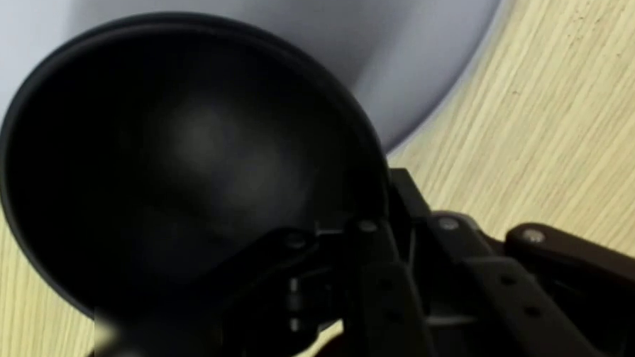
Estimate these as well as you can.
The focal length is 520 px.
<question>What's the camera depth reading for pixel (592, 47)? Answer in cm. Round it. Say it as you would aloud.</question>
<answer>twenty-two centimetres</answer>
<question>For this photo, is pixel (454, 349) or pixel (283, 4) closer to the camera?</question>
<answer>pixel (454, 349)</answer>
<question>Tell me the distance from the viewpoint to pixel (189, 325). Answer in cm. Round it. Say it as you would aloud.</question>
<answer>ten centimetres</answer>
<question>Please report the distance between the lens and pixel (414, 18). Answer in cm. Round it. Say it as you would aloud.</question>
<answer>twenty-one centimetres</answer>
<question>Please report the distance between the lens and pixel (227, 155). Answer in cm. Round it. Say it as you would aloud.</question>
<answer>twenty centimetres</answer>
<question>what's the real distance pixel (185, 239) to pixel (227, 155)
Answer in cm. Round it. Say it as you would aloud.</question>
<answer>four centimetres</answer>
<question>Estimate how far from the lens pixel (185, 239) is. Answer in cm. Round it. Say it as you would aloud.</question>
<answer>twenty centimetres</answer>
